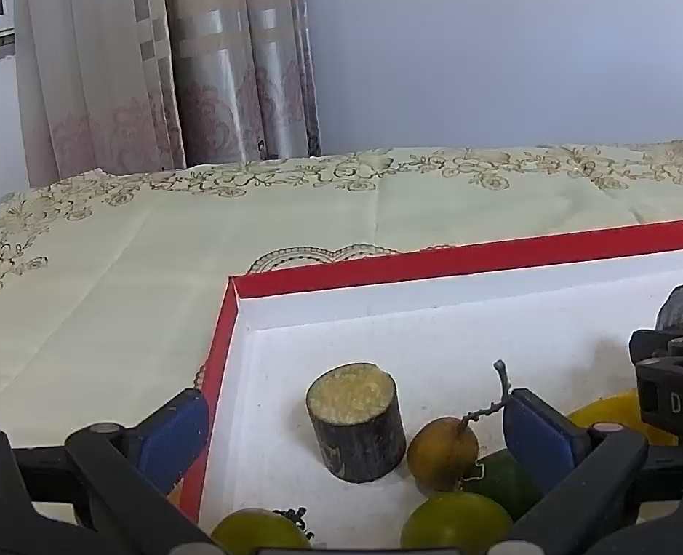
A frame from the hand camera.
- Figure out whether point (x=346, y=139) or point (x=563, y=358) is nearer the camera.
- Point (x=563, y=358) is closest.
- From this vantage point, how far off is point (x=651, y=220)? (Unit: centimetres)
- That's 38.1 centimeters.
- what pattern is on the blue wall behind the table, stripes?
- No stripes, the wall is plain.
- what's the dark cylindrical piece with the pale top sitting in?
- In the shallow box.
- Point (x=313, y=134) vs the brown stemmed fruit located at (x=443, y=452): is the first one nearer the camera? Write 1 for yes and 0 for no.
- 0
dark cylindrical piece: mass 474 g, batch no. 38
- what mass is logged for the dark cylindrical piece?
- The dark cylindrical piece is logged at 474 g.
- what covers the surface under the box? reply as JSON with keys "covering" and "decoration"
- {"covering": "cream tablecloth", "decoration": "floral embroidery"}
